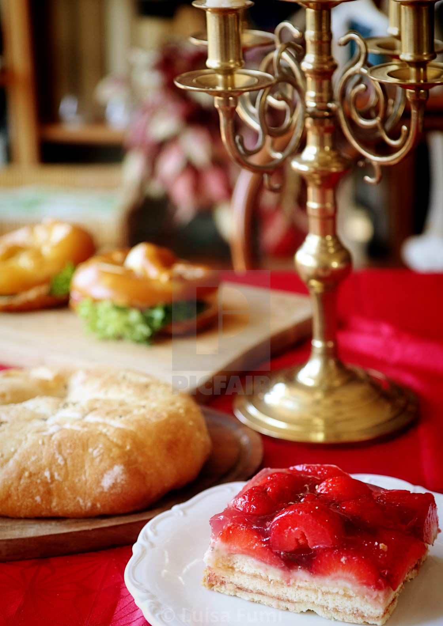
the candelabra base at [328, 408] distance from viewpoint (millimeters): 691
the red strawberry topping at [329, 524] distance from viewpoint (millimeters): 520
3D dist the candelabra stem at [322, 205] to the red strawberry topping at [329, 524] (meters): 0.23
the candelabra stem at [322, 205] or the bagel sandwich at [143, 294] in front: candelabra stem
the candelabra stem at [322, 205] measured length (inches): 9
